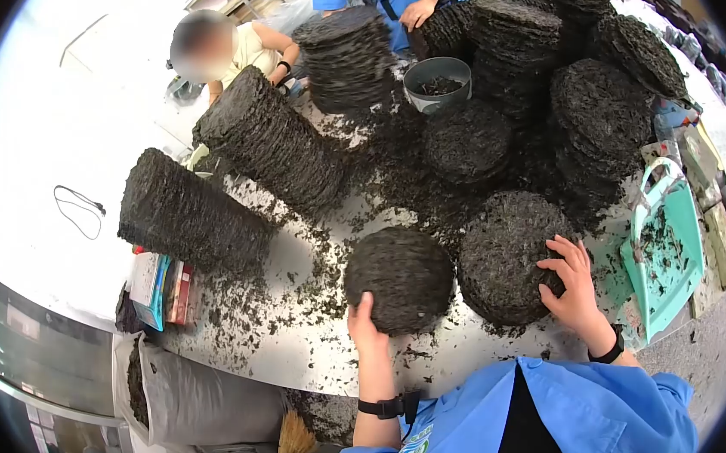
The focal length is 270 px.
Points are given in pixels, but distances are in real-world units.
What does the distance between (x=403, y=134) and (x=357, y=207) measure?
235 mm

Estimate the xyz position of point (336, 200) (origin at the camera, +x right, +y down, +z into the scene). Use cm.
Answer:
(-7.4, -7.1, 72.6)

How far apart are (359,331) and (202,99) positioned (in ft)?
6.139

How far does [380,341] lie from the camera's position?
0.432 m

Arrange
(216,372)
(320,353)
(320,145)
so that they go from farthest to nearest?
(216,372) > (320,145) > (320,353)

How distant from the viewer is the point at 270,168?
0.558m

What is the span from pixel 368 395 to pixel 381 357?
0.071 m

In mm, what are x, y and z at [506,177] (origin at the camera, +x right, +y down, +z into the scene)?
(309, -105, 507)

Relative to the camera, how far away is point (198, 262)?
82.8cm

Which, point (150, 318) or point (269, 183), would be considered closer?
point (269, 183)

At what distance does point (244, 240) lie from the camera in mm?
726

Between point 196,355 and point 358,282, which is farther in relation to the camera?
point 196,355

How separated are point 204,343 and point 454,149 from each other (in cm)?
97.5

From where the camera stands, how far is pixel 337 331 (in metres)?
0.568

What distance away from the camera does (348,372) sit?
0.521 meters

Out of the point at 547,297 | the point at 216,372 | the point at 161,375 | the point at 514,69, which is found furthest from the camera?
the point at 216,372

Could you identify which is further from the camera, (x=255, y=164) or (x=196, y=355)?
(x=196, y=355)

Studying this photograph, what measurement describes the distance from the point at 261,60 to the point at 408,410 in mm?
1366

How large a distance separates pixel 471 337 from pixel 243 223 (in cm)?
66.8

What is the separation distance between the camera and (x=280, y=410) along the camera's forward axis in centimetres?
116.0

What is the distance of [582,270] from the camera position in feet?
0.943

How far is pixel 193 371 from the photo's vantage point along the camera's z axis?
88.5 cm

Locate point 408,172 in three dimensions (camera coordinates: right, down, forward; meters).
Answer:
(0.112, -0.133, 0.643)
